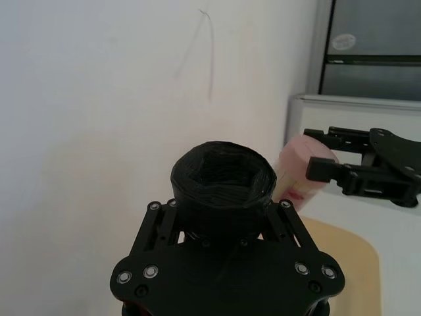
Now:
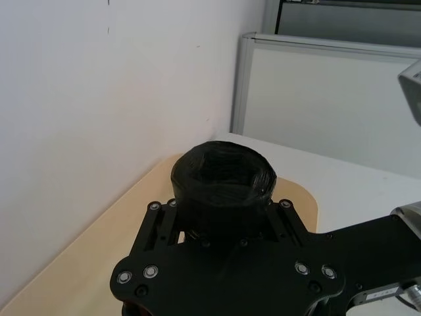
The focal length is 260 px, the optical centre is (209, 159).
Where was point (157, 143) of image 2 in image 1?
hidden
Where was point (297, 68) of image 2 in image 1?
[344, 124]
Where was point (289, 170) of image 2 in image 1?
[342, 219]
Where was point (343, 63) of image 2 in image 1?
[388, 119]
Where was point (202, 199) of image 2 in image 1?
on the gripper
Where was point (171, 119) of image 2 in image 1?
hidden
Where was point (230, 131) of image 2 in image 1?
hidden
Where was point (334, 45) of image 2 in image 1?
[378, 104]
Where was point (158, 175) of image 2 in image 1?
hidden
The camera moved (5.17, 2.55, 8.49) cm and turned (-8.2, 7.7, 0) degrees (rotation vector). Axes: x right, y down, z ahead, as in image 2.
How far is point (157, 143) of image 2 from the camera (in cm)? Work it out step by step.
In image 1: hidden, so can't triangulate
Estimated depth ≈ 41.6 cm
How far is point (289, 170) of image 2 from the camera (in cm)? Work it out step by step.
In image 1: (342, 219)
Lens distortion: small
Corrected for the turn = (342, 219) rotated by (8.2, -7.7, 0) degrees = (298, 179)
Disparity in x = 298 − 289 = 9 px, too small to triangulate
Estimated depth ≈ 56.9 cm
